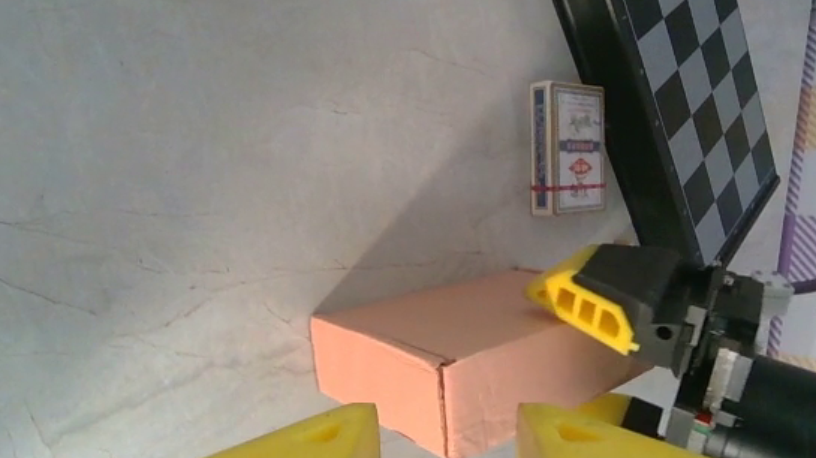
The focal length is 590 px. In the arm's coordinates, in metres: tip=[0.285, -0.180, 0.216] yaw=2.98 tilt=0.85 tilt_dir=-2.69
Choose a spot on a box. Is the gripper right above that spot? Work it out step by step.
Box: pixel (421, 368)
Spot straight below the gripper: (118, 300)
Gap right in the picture: about 0.082 m
Gap up in the picture: about -0.025 m
Picture right, in the arm's axes = (cos(yaw), sin(yaw)) = (cos(2.98), sin(2.98)) = (-0.987, 0.161)
Picture up, in the arm's axes = (-sin(yaw), cos(yaw)) = (-0.161, -0.987)
Move = gap right * picture right + gap up * picture up = 0.082 * (-0.987, 0.161) + (-0.025) * (-0.161, -0.987) = (-0.077, 0.038) m
Target = tip + move = (0.285, -0.180) + (-0.077, 0.038) = (0.208, -0.142) m
Distance to move = sqrt((-0.077)^2 + 0.038^2) = 0.086 m
Lined up (within 0.02 m)? 0.086 >= 0.02, so no
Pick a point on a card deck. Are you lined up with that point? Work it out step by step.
Card deck: pixel (568, 147)
Spot straight below the gripper: (118, 300)
Gap right in the picture: about 0.263 m
Gap up in the picture: about 0.075 m
Picture right, in the arm's axes = (cos(yaw), sin(yaw)) = (cos(2.98), sin(2.98)) = (-0.987, 0.161)
Picture up, in the arm's axes = (-sin(yaw), cos(yaw)) = (-0.161, -0.987)
Move = gap right * picture right + gap up * picture up = 0.263 * (-0.987, 0.161) + 0.075 * (-0.161, -0.987) = (-0.272, -0.032) m
Target = tip + move = (0.285, -0.180) + (-0.272, -0.032) = (0.013, -0.212) m
Distance to move = sqrt((-0.272)^2 + (-0.032)^2) = 0.274 m
Lined up (within 0.02 m)? 0.274 >= 0.02, so no
